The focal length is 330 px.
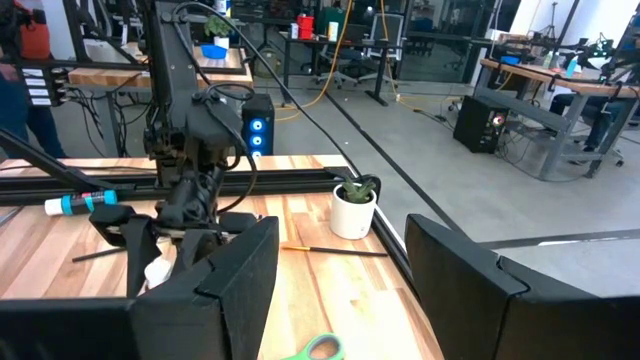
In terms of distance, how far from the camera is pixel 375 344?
0.40 meters

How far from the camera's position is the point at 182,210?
36.7cm

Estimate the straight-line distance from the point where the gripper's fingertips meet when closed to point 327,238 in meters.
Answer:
0.47

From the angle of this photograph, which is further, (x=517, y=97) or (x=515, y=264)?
(x=517, y=97)

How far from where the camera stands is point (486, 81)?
3.49 metres

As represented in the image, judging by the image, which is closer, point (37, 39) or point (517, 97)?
point (37, 39)

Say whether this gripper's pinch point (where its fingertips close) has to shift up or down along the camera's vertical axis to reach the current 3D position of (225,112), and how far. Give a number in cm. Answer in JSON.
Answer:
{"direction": "up", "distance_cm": 9.7}

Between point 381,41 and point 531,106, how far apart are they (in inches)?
76.53

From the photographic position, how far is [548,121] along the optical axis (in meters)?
2.83

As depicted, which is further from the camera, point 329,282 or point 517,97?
point 517,97

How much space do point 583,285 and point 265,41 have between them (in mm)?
4296

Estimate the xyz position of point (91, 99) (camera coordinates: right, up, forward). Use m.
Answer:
(-1.041, 0.356, 1.474)

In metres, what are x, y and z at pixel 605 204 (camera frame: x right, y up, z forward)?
(2.317, -0.222, 2.593)

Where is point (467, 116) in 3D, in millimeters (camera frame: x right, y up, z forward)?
(1549, 631, 3367)

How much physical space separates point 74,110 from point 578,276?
12.357ft

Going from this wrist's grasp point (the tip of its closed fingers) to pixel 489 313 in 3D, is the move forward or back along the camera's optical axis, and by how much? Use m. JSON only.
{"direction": "back", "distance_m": 0.045}

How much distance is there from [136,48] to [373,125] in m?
2.56

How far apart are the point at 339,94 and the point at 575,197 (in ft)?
10.18

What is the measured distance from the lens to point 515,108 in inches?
120.46

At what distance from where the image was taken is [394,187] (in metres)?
2.52

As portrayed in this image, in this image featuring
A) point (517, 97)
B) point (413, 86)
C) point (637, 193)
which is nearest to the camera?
point (637, 193)

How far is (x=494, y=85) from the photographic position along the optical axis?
11.427 ft

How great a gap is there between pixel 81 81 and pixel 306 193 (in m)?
1.30

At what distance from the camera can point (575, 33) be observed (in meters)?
3.52

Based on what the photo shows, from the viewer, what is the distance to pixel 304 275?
491 mm

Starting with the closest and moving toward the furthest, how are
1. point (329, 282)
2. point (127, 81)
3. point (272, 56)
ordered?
1. point (329, 282)
2. point (127, 81)
3. point (272, 56)

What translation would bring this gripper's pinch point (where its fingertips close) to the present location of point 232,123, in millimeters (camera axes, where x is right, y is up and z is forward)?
(-114, 83, 282)
